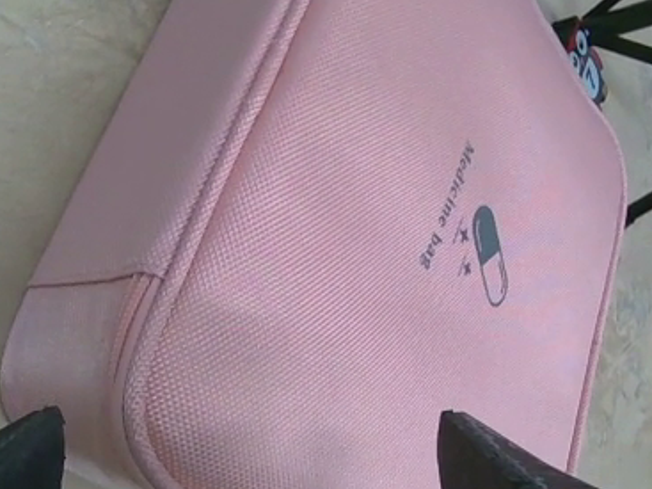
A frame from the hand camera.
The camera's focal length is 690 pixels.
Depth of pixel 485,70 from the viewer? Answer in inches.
around 10.5 in
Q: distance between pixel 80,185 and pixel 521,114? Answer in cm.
around 17.2 cm
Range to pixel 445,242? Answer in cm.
around 24.2 cm
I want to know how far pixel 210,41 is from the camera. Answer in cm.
around 22.2 cm
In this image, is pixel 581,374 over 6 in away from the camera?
yes
